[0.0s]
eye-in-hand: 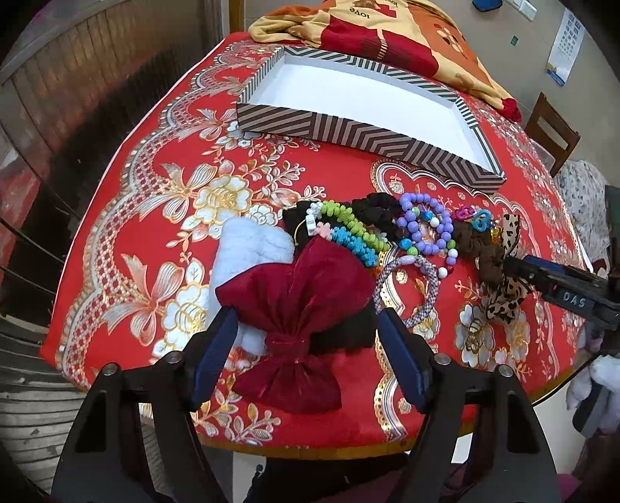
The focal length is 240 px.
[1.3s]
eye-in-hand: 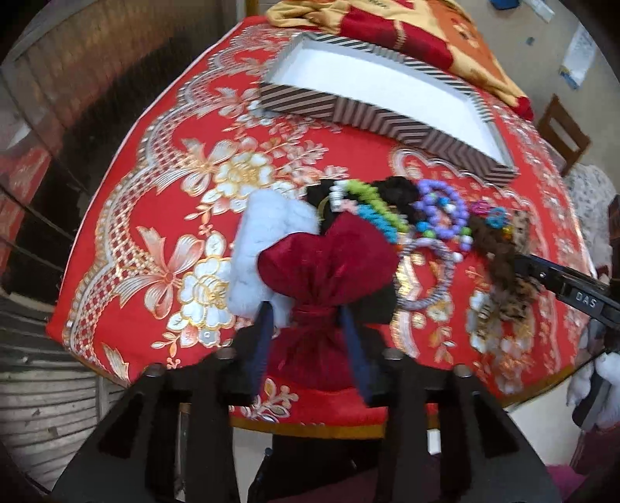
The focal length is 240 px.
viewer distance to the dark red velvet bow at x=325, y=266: 0.117 m
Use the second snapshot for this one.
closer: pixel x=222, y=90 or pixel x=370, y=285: pixel x=370, y=285
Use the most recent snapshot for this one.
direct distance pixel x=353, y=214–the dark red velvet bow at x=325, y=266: 0.036 m
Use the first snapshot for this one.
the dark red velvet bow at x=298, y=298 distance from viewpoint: 0.125 m
